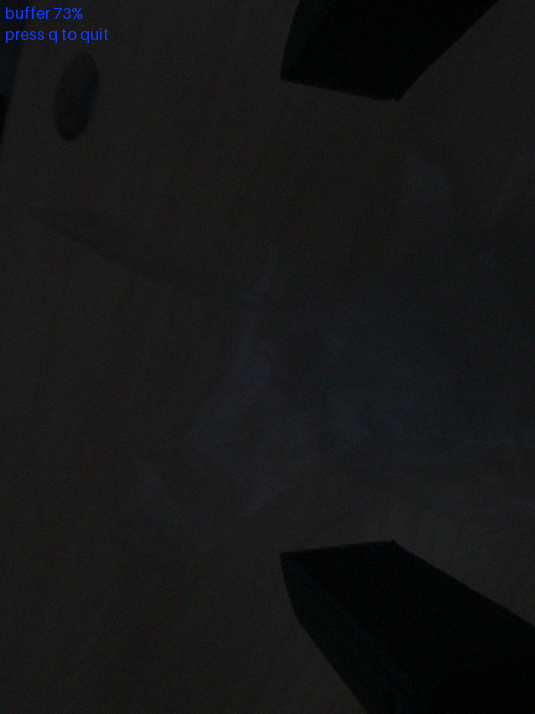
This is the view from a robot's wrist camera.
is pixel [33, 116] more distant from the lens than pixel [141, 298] yep
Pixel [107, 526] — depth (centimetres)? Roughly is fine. about 28 cm
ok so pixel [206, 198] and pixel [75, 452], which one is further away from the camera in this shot pixel [75, 452]
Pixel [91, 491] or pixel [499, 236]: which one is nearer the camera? pixel [499, 236]
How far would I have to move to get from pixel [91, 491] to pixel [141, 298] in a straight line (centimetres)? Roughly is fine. about 12 cm
